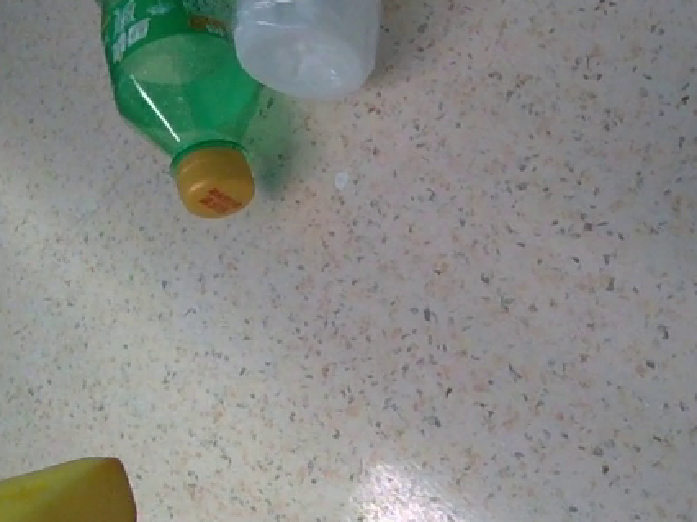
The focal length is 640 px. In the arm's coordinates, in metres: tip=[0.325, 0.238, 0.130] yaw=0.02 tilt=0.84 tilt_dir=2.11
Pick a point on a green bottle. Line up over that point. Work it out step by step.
Green bottle: at (159, 36)
Spot straight below the gripper: (636, 450)
Gap right in the picture ≈ -0.162 m
Gap up in the picture ≈ 0.160 m
Picture right, in the arm's axes = (cos(yaw), sin(yaw)) = (cos(0.02), sin(0.02)) = (1.000, 0.020)
Picture up, in the arm's axes = (-sin(yaw), cos(yaw)) = (-0.020, 1.000)
Move = gap right * picture right + gap up * picture up = -0.162 * (1.000, 0.020) + 0.160 * (-0.020, 1.000) = (-0.165, 0.157) m
Goal = tip + move = (0.325, 0.238) + (-0.165, 0.157) = (0.160, 0.395) m
Length of the move = sqrt((-0.165)^2 + 0.157^2) = 0.228 m
Already lined up (within 0.02 m)? 0.228 >= 0.02, so no
